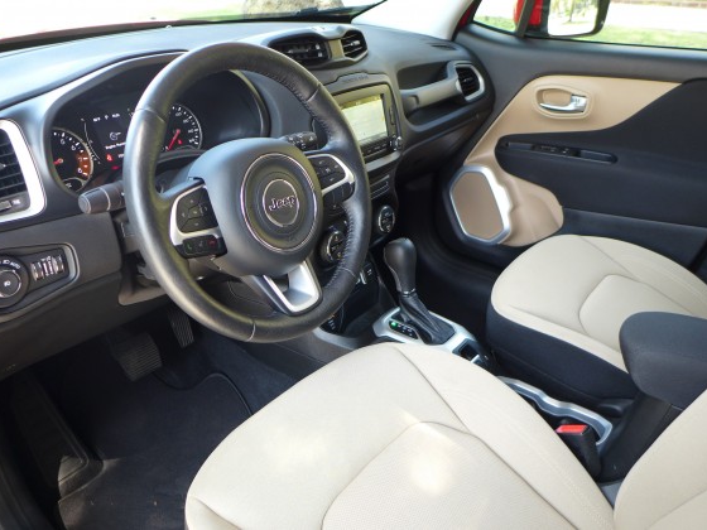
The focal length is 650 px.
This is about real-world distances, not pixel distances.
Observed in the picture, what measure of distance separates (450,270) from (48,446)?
4.41 ft

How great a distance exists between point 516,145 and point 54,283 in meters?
1.52

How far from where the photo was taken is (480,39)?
2.12m

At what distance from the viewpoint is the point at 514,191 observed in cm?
213

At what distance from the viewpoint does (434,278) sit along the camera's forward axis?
7.50ft

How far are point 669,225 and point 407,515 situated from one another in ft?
4.36

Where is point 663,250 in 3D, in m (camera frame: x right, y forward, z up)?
(0.91, 1.90, 0.04)

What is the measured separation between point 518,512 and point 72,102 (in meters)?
0.97

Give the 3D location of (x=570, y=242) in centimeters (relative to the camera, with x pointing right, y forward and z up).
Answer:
(58, 173, 6)

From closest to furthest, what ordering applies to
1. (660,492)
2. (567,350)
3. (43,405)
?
(660,492) < (567,350) < (43,405)

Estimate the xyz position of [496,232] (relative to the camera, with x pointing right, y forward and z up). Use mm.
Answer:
(480, 2166, 108)

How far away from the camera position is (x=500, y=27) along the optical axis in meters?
2.11

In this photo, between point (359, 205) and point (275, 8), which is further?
point (275, 8)

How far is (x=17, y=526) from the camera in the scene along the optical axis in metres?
1.36

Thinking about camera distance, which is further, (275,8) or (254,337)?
(275,8)

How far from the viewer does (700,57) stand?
176 centimetres

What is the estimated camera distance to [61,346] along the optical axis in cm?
131

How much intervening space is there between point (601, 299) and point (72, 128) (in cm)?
119

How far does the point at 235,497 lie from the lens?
40.0 inches

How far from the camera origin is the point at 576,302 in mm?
1529

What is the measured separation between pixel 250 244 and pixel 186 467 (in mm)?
972

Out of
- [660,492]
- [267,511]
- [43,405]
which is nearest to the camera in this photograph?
[660,492]
